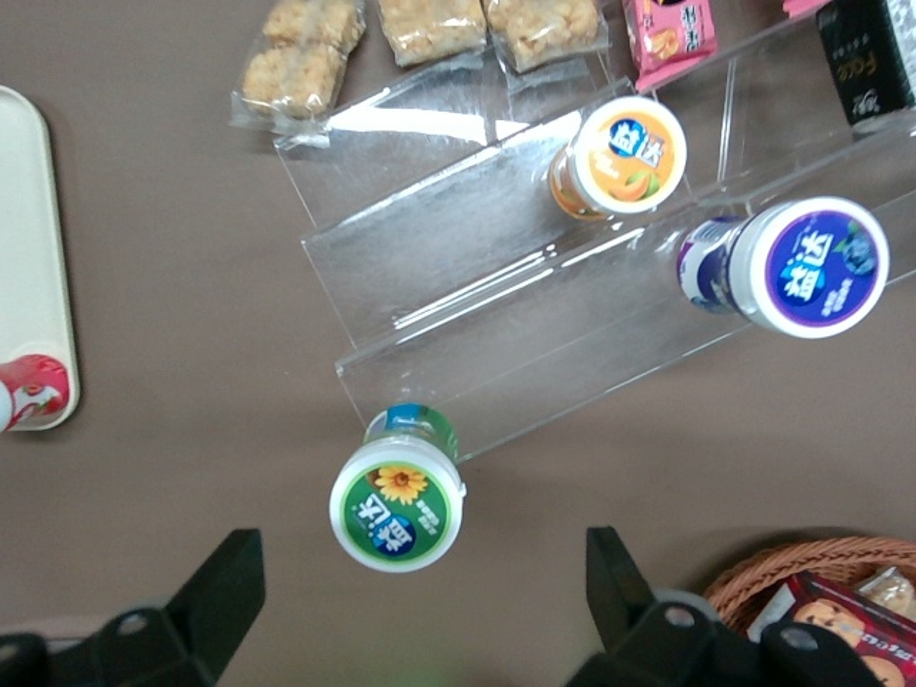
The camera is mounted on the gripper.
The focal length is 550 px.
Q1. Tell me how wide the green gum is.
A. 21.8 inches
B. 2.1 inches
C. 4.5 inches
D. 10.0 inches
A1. B

